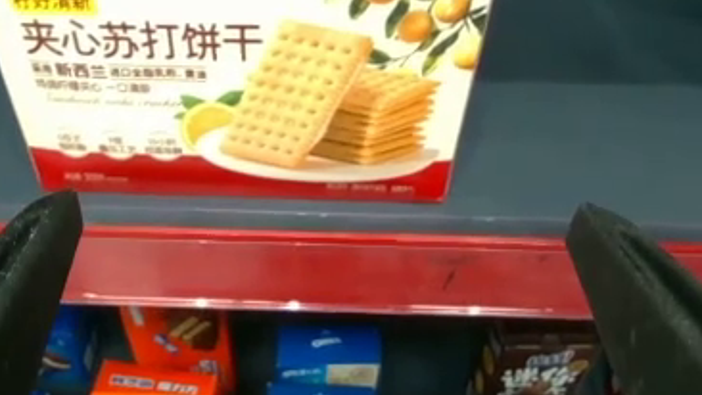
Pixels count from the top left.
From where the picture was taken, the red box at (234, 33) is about 28.0 cm away.
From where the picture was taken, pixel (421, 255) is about 33.4 cm away.
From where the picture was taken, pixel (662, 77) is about 43.7 cm away.
